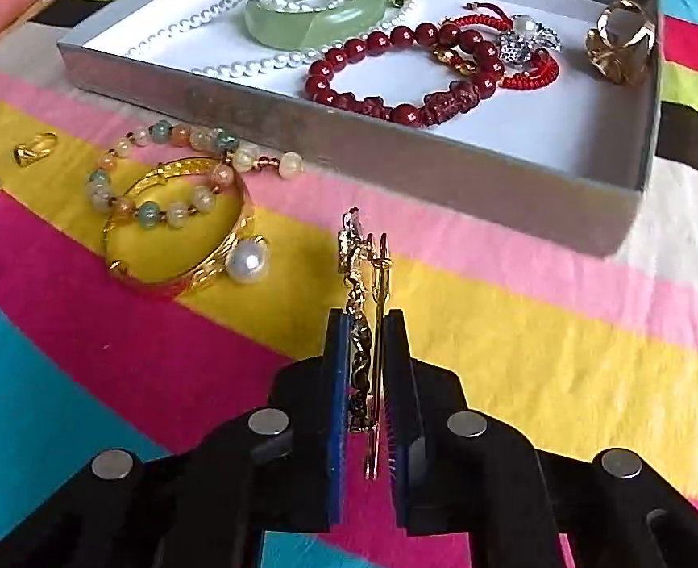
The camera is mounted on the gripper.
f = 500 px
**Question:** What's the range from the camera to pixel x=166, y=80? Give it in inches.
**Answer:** 7.4

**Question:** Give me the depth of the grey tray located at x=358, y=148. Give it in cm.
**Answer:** 16.5

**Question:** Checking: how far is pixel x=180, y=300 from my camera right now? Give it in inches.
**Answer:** 6.3

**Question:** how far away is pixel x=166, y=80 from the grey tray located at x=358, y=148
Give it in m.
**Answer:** 0.093

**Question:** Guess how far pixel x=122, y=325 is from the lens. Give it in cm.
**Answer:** 15.6

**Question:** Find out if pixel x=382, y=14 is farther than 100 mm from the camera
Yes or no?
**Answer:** yes

